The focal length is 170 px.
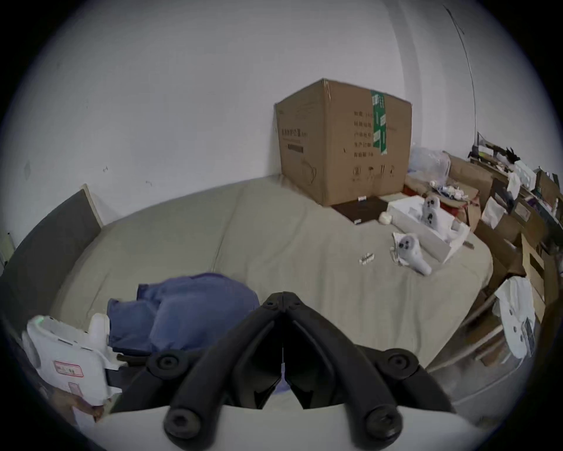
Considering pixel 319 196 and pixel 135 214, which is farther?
pixel 135 214

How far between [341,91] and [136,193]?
4.348ft

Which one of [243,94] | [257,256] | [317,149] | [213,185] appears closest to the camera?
[257,256]

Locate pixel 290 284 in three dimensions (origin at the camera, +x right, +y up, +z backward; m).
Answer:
(0.019, -0.130, -0.357)

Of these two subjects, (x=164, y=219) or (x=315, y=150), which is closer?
(x=315, y=150)

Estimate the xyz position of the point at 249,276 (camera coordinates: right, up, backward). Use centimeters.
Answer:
(-7.8, -12.2, -38.6)

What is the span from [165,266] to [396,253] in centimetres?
68.3

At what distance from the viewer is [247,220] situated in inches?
24.14

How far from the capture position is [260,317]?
78 millimetres

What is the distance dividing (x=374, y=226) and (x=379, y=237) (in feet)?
0.200

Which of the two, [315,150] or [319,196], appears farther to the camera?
[319,196]

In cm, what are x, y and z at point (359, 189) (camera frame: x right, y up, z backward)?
(34.2, 15.8, -66.5)

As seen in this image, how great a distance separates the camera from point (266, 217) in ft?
2.030

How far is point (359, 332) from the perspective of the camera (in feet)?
0.783

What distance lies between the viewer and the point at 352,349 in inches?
2.01

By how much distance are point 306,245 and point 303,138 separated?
1.667ft

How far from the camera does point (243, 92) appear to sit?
0.805m

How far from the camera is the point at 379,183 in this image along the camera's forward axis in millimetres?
680

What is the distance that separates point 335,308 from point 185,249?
0.478 metres

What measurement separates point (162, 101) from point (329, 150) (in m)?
1.040

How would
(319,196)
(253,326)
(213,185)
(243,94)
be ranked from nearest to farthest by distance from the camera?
(253,326)
(319,196)
(243,94)
(213,185)

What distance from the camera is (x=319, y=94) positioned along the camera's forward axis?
1.514ft

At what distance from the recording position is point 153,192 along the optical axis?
0.915 metres
